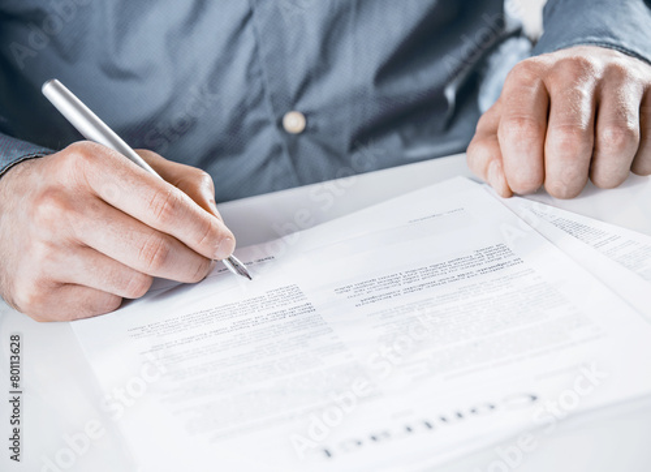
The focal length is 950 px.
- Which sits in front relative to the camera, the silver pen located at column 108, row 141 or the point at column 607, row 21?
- The silver pen located at column 108, row 141.
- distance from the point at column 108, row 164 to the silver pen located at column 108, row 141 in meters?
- Around 0.031 m, point to point.
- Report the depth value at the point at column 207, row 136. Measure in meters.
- Maybe 0.565 m.
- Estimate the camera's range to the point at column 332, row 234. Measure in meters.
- 0.427 m or so.
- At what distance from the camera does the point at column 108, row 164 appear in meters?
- Roughly 0.384 m from the viewpoint.
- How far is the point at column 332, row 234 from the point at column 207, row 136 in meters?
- I'd say 0.167 m.
